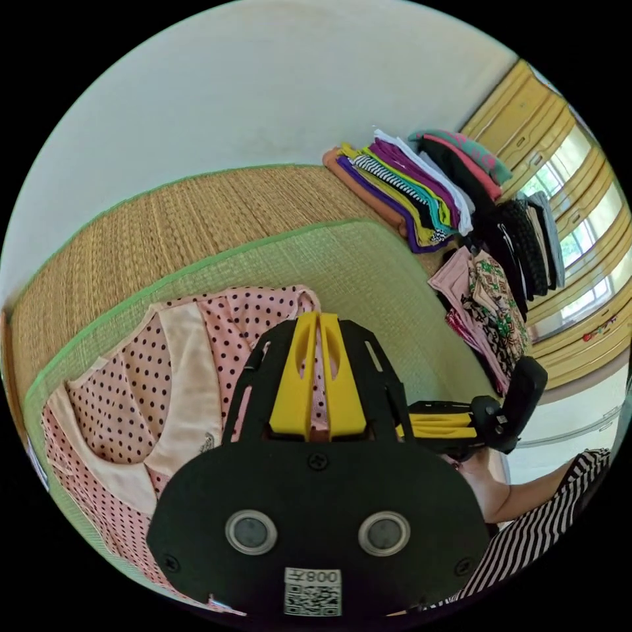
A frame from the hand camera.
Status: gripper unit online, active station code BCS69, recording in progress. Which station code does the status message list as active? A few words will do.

BCS69

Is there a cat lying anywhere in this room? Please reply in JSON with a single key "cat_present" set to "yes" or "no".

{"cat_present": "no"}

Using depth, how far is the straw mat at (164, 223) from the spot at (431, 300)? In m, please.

Roughly 0.646 m.

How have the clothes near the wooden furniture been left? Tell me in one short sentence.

They are folded and stacked in piles.

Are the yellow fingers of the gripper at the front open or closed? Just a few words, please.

Closed, or nearly so

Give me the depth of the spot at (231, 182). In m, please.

I'd say 0.354 m.

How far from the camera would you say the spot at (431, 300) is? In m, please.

The camera is 0.445 m from the spot at (431, 300).

